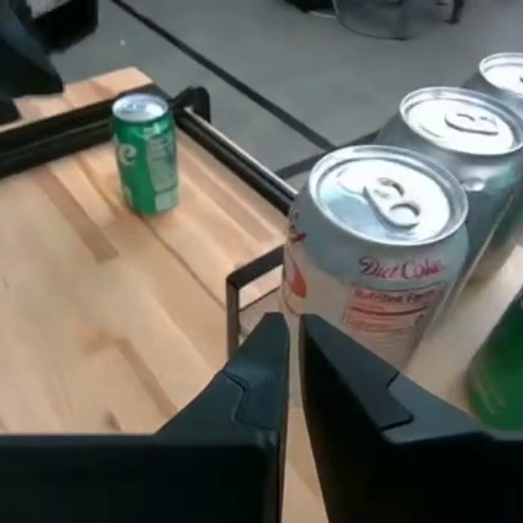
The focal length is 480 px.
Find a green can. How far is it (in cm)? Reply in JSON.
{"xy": [146, 128], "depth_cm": 46.7}
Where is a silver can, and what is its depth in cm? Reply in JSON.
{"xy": [452, 124], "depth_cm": 19.9}
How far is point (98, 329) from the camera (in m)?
0.439
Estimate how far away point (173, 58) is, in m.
2.653
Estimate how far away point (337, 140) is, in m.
2.142
